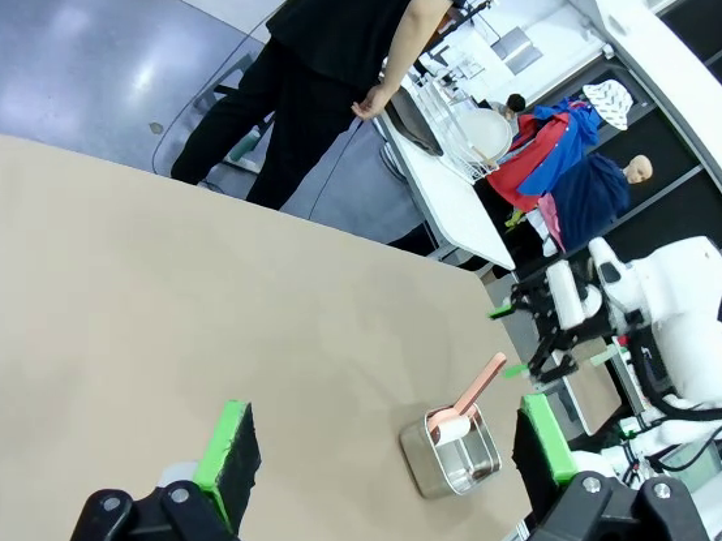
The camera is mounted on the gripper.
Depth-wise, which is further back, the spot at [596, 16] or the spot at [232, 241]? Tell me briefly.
The spot at [596, 16] is farther.
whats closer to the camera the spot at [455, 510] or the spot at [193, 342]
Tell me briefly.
The spot at [193, 342].
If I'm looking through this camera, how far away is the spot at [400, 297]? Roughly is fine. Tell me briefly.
86 cm or so.
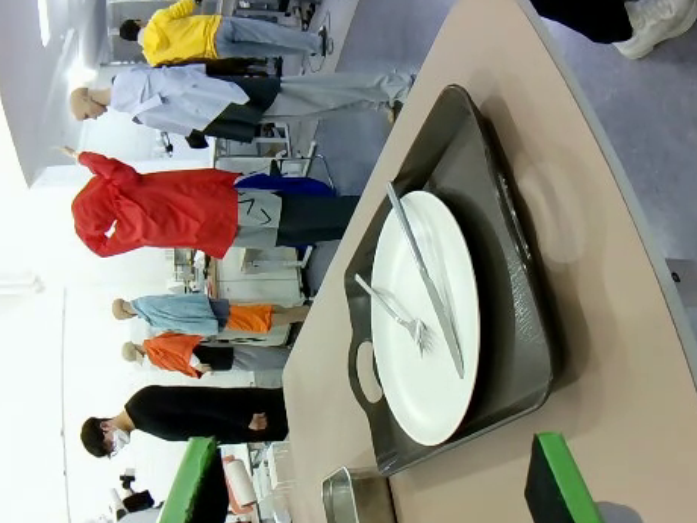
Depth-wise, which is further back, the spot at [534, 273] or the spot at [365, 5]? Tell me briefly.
The spot at [365, 5] is farther.
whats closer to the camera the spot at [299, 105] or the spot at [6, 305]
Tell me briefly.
The spot at [299, 105].
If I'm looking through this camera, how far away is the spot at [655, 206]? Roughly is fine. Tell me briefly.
126 cm or so.
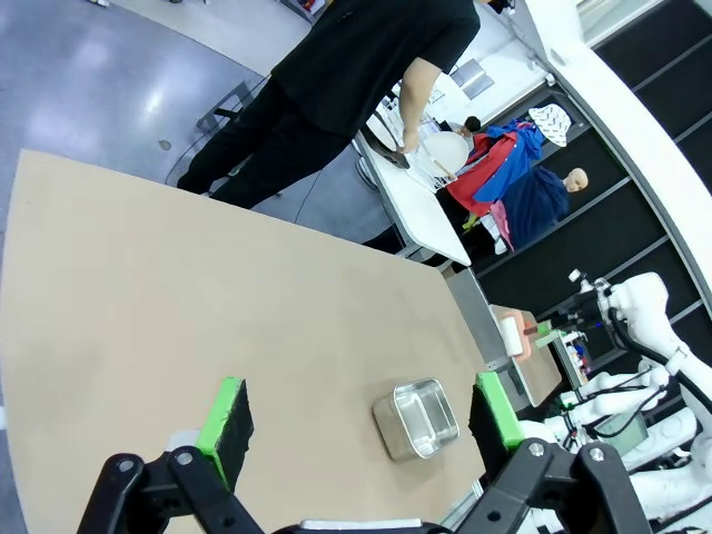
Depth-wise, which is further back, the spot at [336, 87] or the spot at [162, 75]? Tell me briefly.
The spot at [162, 75] is farther.
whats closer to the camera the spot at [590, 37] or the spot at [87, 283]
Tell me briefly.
The spot at [87, 283].
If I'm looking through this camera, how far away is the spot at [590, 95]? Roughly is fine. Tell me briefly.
387 cm or so.
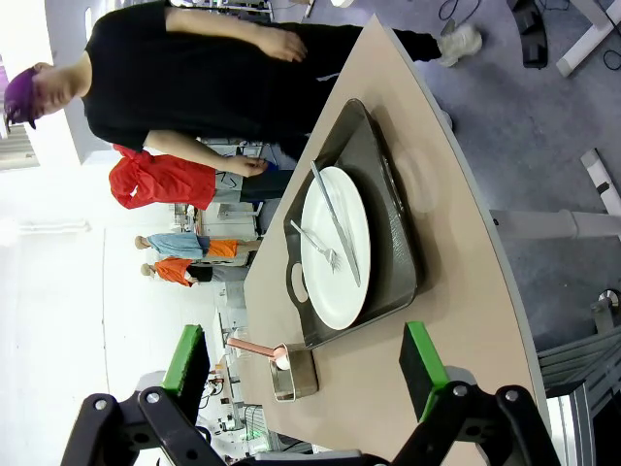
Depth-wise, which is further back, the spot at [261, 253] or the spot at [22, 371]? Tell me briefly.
The spot at [22, 371] is farther.
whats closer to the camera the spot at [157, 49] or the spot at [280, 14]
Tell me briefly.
The spot at [157, 49].
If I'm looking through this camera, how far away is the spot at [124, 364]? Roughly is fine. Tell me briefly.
371 cm or so.
